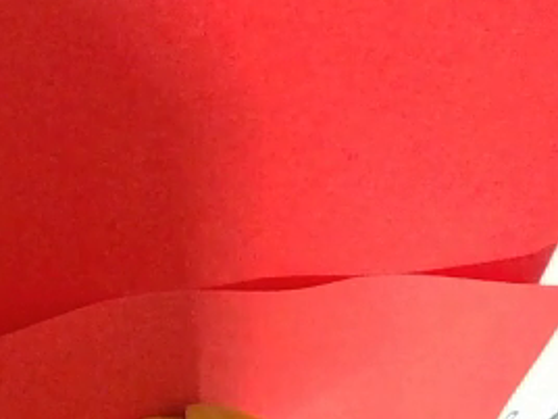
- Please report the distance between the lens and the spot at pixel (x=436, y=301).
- 11.0 cm
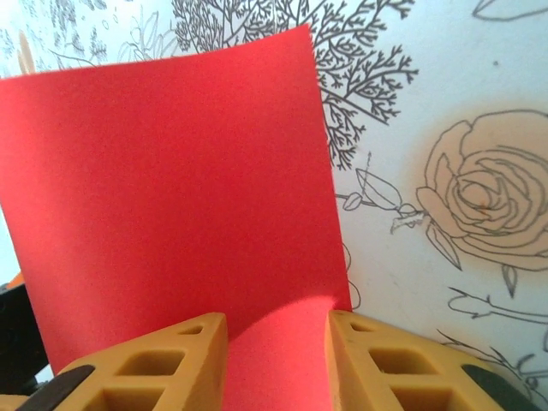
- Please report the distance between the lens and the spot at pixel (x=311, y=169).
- 8.1 cm
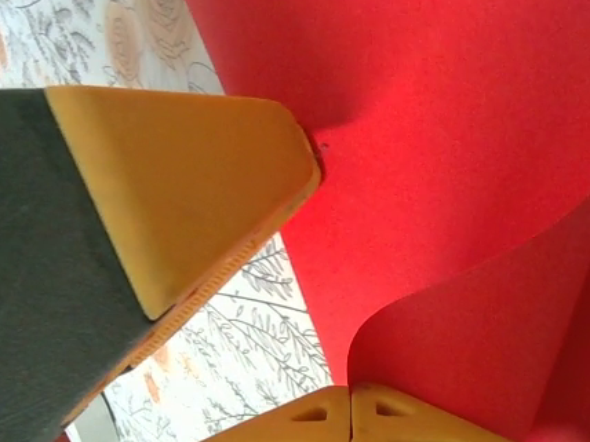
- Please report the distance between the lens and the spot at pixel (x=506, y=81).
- 7.3 cm
